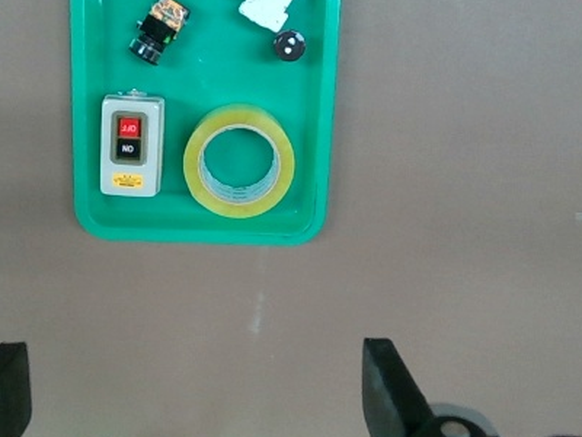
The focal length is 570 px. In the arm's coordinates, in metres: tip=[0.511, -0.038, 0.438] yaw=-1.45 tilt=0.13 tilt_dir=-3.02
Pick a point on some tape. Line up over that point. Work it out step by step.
Tape: at (234, 203)
Going straight down, the gripper lands at: (223, 114)
Error right in the picture ≈ 0.009 m
Error up in the picture ≈ -0.092 m
Picture right, in the arm's axes = (cos(yaw), sin(yaw)) = (cos(-1.45), sin(-1.45)) = (0.121, -0.993)
Picture up, in the arm's axes = (-sin(yaw), cos(yaw)) = (0.993, 0.121)
Move = error right × picture right + error up × picture up = 0.009 × (0.121, -0.993) + (-0.092) × (0.993, 0.121) = (-0.090, -0.020) m
New position = tip + move = (0.511, -0.038) + (-0.090, -0.020) = (0.421, -0.058) m
Length of the move = √((-0.090)² + (-0.020)²) = 0.092 m
Lined up to begin with (within 0.02 m)? 0.092 ≥ 0.02, so no
